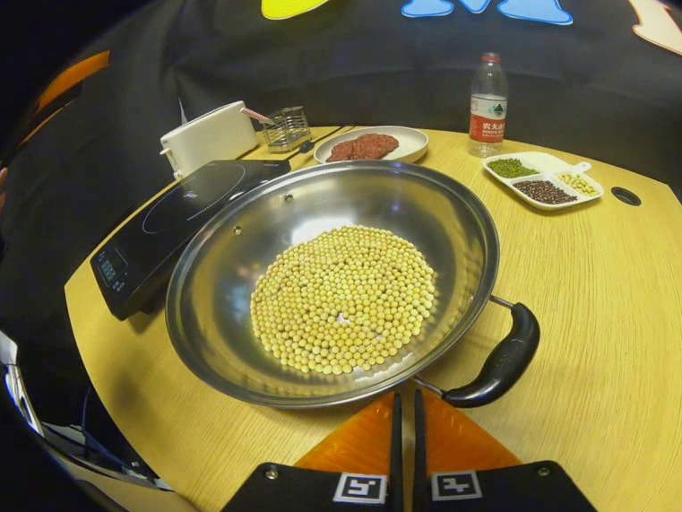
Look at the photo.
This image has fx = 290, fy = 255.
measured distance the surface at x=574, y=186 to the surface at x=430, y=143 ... 11.6 inches.
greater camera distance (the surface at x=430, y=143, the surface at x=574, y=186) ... The surface at x=430, y=143.
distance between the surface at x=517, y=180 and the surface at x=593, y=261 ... 6.7 inches.
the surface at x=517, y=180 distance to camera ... 12.7 inches.
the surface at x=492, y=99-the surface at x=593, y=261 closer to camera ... The surface at x=593, y=261.
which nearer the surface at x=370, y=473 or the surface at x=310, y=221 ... The surface at x=370, y=473.
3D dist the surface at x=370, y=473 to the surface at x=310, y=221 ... 10.6 inches.
